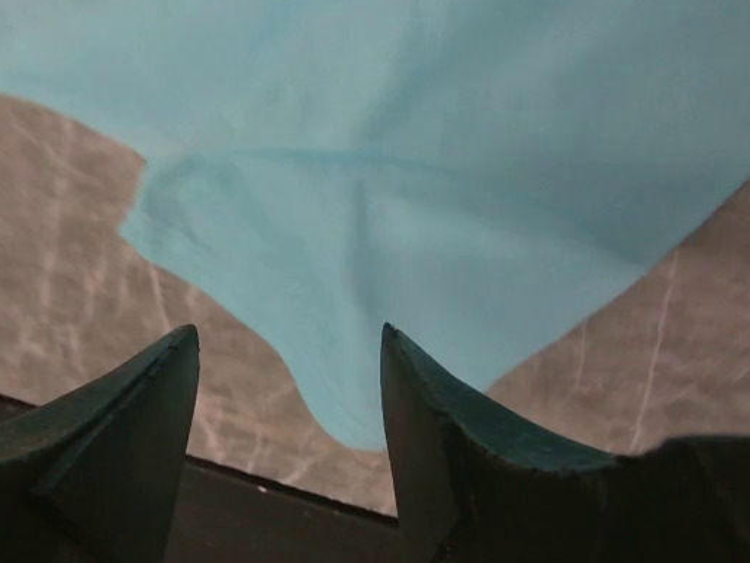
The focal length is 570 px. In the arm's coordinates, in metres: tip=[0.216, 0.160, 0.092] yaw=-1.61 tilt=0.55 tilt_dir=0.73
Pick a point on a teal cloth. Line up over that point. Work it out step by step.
Teal cloth: pixel (446, 131)
Where the gripper would land: (377, 230)
Error right in the image: about 0.020 m
Error up in the image: about 0.039 m
Image right, in the arm's axes = (cos(yaw), sin(yaw)) = (cos(-1.61), sin(-1.61)) = (-0.039, -0.999)
Image up, in the arm's axes = (-sin(yaw), cos(yaw)) = (0.999, -0.039)
Move = error right * image right + error up * image up = 0.020 * (-0.039, -0.999) + 0.039 * (0.999, -0.039) = (0.038, -0.022) m
Goal = tip + move = (0.216, 0.160) + (0.038, -0.022) = (0.254, 0.138) m
Length of the move = sqrt(0.038^2 + (-0.022)^2) = 0.044 m
Lined up before the move (within 0.02 m)? 0.044 >= 0.02, so no
